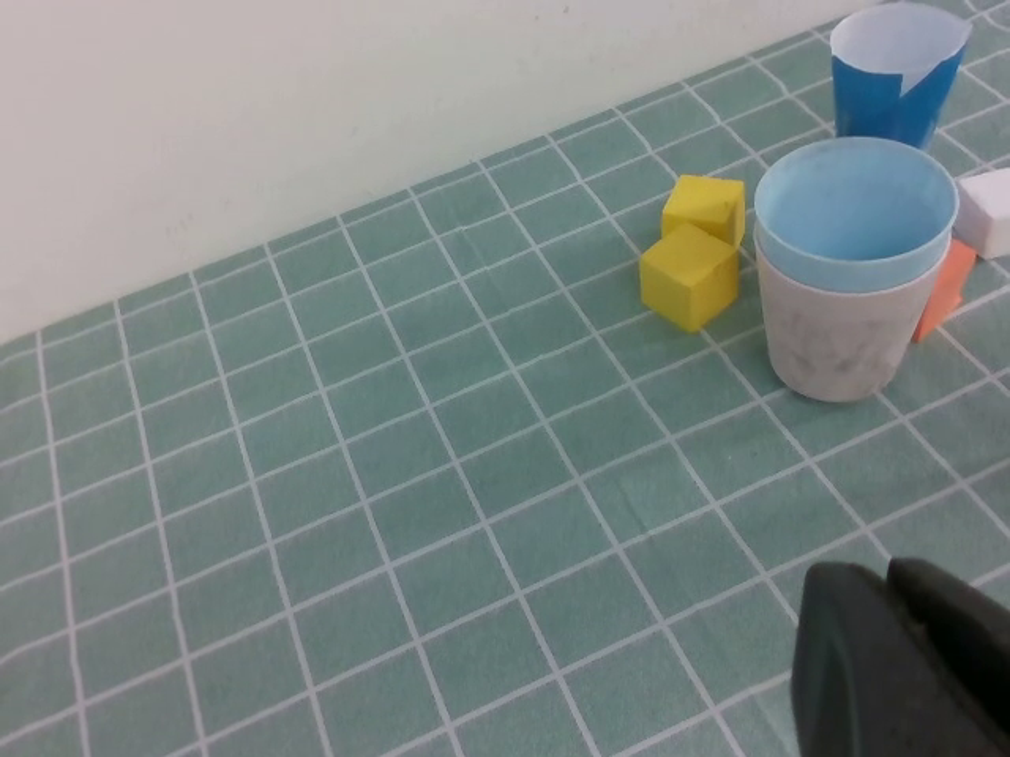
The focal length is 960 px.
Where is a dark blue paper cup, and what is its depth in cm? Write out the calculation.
Position in the image: (900, 51)
Edge pixels: (831, 62), (953, 81)
Size in pixels = √((953 - 831)² + (81 - 62)²) = 123 px
Real size ≈ 5.1 cm
Distance from the camera = focal length · real size / size in pixels = 960 · 5.1 / 123 = 39.8 cm
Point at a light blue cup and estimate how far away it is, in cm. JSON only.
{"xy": [857, 212], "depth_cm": 42.6}
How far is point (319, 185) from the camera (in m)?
0.61
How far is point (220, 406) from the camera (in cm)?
52.6
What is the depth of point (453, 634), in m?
0.41
